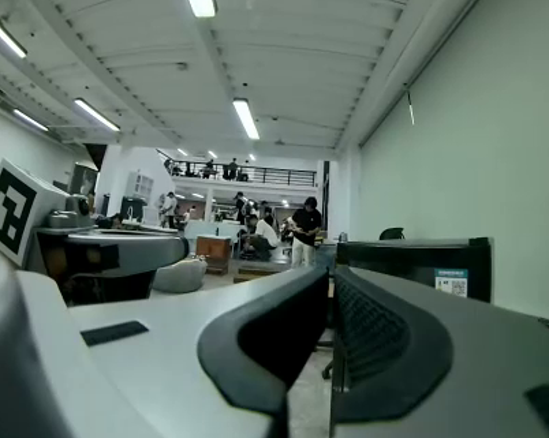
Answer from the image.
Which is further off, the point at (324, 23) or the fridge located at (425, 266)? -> The point at (324, 23).
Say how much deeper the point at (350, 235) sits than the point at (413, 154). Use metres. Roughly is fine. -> 1.7 m.
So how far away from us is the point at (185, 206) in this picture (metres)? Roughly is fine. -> 6.0 m.
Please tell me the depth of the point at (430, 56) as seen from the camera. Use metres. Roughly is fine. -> 1.0 m.
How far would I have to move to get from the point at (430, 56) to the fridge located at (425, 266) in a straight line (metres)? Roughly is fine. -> 1.8 m.
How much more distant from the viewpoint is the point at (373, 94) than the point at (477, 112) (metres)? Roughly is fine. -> 1.2 m.
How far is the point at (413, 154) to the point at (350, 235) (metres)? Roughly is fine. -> 1.9 m.
